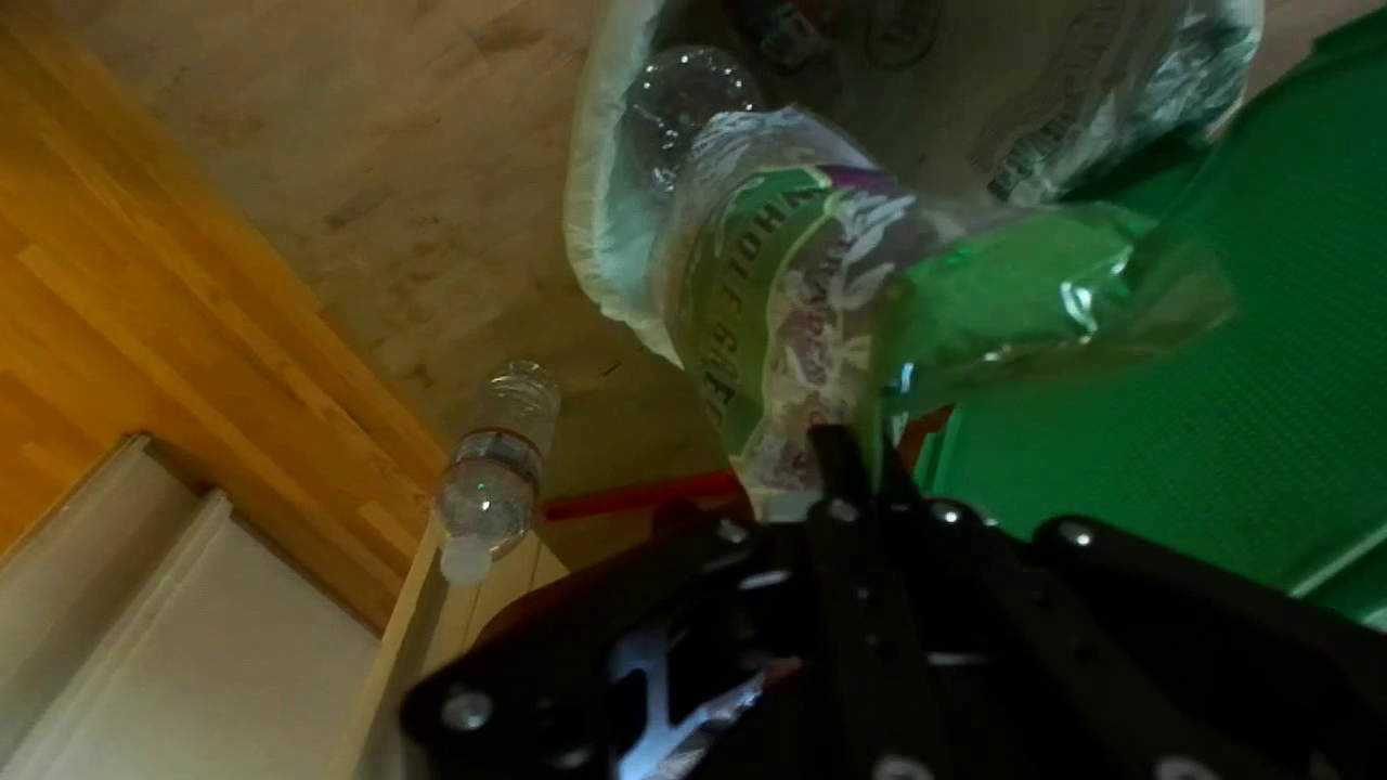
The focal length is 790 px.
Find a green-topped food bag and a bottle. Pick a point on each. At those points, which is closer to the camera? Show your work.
Green-topped food bag: pixel (1027, 310), depth ≈ 14.5 cm
Bottle: pixel (483, 502), depth ≈ 48.4 cm
Comparison: 14.5 < 48.4
Answer: green-topped food bag
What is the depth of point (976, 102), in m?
0.367
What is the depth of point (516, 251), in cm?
56.6
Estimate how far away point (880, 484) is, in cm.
14.0
